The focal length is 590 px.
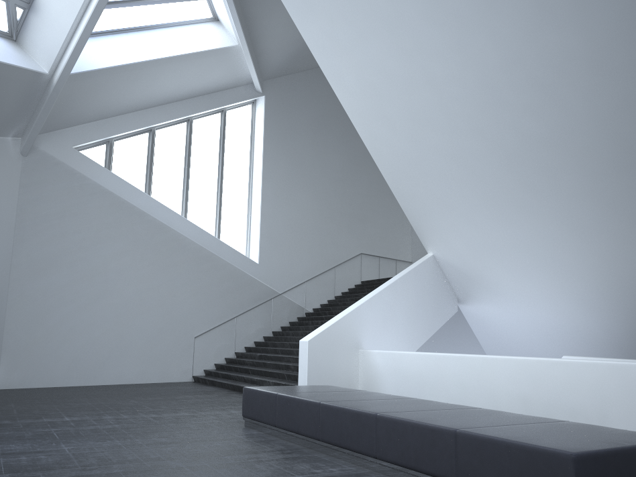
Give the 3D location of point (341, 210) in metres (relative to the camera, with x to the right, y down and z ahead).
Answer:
(0.89, -1.08, 22.83)

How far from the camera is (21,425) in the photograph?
8.49 m

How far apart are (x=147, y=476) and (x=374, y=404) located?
2.57 meters

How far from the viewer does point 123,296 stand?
16.1 meters

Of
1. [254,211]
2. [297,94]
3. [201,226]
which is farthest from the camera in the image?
[297,94]

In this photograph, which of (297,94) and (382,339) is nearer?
(382,339)

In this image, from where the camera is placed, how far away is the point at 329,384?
1215 cm

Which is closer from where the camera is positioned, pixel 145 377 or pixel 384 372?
pixel 384 372

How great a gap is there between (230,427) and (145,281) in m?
8.82

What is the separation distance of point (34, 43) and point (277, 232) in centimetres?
965

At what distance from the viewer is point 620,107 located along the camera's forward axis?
8.24 metres

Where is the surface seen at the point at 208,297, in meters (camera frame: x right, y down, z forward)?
(-3.33, 1.79, 18.08)

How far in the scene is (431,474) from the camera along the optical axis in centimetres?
520

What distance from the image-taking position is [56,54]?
12933 mm

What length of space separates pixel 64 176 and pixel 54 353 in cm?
447

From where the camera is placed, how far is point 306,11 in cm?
1189

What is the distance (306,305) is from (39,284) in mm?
9142

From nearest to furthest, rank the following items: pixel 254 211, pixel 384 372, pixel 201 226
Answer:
1. pixel 384 372
2. pixel 201 226
3. pixel 254 211

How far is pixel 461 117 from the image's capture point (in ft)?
35.9

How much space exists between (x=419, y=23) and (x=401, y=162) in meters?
4.44

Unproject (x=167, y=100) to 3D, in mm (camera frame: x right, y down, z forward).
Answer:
(-4447, -4061, 17592)

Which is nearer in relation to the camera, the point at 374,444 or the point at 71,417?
the point at 374,444

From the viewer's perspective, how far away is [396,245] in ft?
82.3
